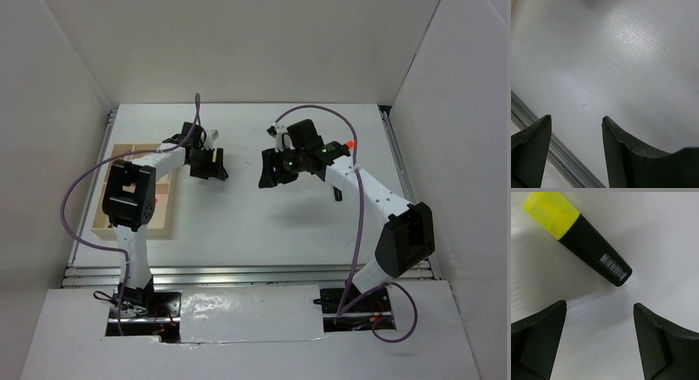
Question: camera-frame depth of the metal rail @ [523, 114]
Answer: Around 426mm.

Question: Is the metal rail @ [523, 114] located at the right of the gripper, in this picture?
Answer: No.

